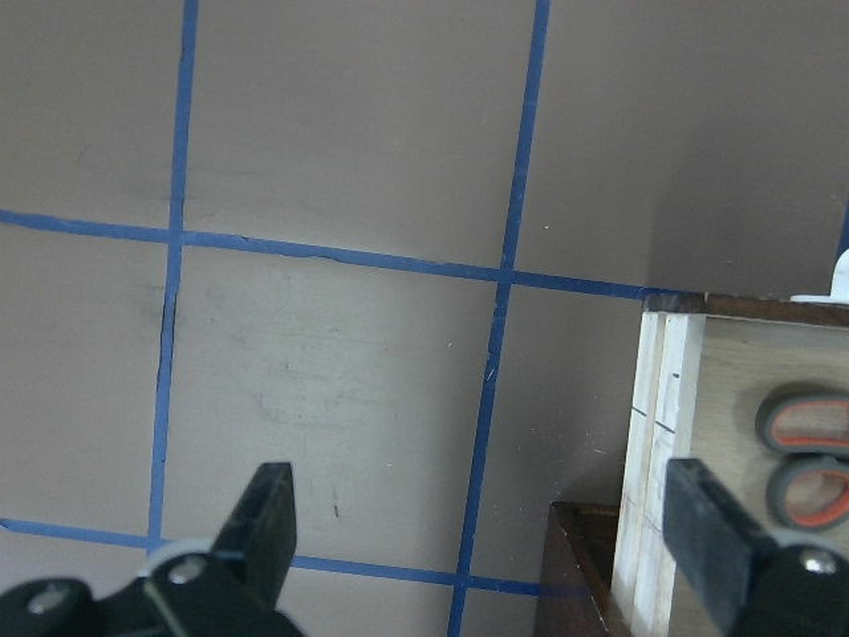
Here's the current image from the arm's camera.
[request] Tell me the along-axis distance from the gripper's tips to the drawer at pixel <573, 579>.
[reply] 19.6 cm more.
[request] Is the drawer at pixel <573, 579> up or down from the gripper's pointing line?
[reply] The gripper should go down.
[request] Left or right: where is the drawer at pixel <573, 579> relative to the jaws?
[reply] Right for the drawer at pixel <573, 579>.
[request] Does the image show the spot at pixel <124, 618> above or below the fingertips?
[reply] In the image, the spot at pixel <124, 618> is below the fingertips.
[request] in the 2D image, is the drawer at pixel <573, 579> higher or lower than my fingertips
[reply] In the 2D image, the drawer at pixel <573, 579> appears lower than the fingertips.
